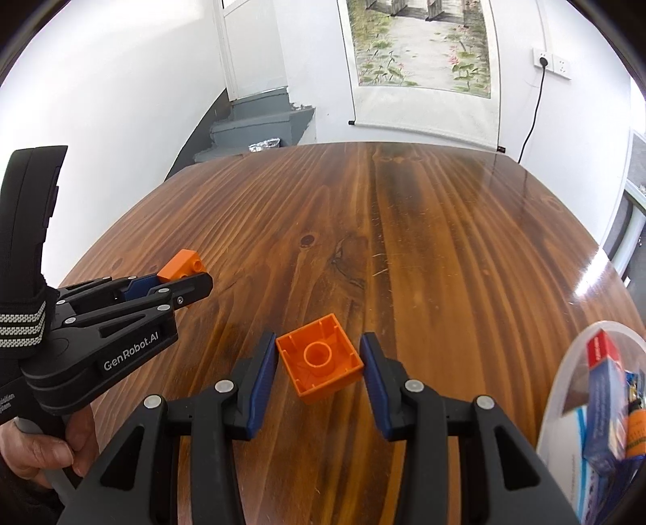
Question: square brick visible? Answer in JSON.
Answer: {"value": true}

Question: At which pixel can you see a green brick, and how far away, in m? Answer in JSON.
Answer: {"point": null, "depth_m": null}

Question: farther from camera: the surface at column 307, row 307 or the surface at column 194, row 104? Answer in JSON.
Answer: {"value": "surface at column 194, row 104"}

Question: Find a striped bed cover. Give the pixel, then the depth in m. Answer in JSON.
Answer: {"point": null, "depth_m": null}

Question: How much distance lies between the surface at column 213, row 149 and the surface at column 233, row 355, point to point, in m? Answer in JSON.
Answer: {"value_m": 1.922}

